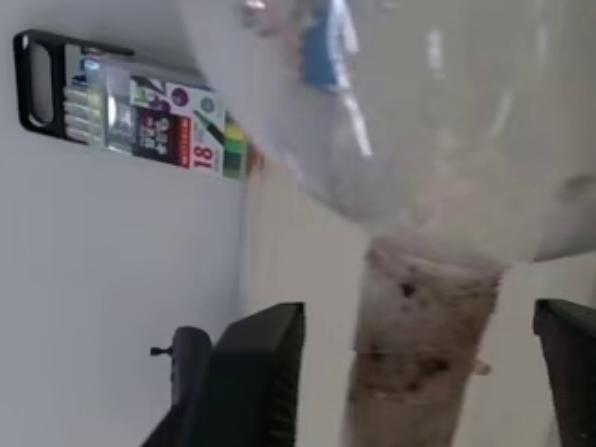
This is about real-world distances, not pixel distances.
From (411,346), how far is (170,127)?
1.545ft

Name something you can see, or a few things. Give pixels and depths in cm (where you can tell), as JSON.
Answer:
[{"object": "bowl", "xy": [560, 35]}, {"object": "stem", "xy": [412, 422], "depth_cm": 9.6}]

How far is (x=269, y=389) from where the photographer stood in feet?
0.227

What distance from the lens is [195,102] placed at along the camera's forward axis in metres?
0.526

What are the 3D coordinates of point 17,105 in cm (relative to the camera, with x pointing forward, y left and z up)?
(59.7, 22.3, 9.3)

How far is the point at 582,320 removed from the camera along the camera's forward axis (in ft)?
0.258

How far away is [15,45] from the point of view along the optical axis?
1.853ft

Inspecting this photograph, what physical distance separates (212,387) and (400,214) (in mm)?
31

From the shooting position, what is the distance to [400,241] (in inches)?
3.49

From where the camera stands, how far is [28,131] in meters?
0.600

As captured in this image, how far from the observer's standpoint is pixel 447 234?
8.6cm

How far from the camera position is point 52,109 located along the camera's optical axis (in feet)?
1.927

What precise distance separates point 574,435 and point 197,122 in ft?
1.563

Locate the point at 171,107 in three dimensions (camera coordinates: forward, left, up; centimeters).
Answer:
(53.4, 9.0, 8.3)
